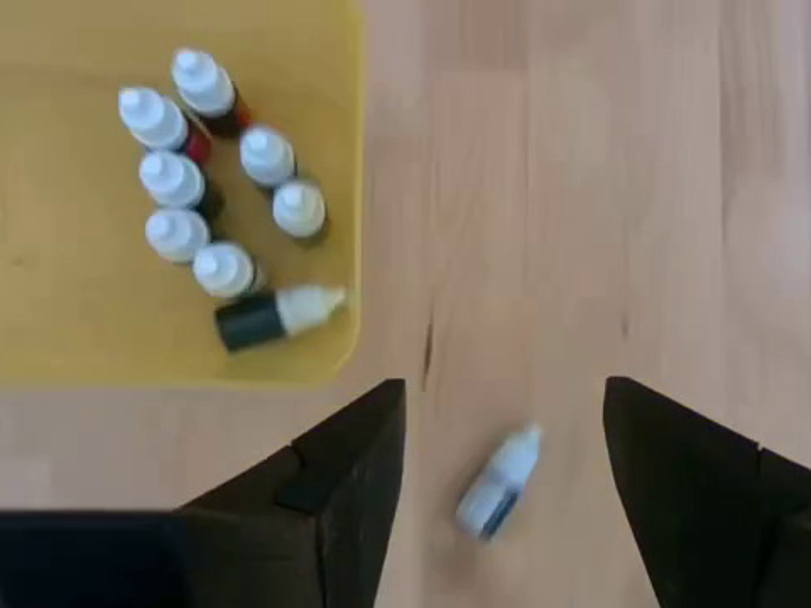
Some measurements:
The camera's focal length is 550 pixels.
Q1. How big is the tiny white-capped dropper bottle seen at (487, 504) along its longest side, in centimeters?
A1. 5.0 centimeters

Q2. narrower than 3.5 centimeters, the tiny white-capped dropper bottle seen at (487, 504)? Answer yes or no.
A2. yes

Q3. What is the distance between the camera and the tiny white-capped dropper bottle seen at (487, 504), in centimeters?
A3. 21.6 centimeters

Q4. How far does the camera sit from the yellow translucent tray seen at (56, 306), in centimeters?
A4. 21.4 centimeters

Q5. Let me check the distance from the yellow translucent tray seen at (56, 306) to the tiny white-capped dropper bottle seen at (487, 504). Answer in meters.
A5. 0.188 meters

